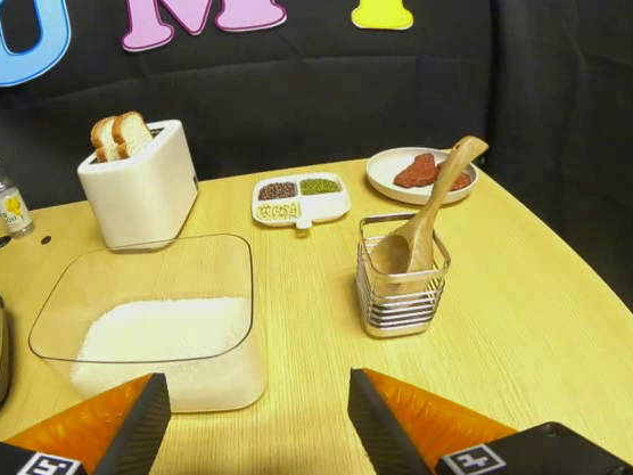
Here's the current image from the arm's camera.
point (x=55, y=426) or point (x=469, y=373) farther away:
point (x=469, y=373)
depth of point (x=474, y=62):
0.851 metres
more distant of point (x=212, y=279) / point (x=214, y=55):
point (x=214, y=55)
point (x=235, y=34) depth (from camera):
0.648 metres
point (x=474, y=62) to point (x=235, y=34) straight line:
0.659 metres
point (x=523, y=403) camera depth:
0.274 metres
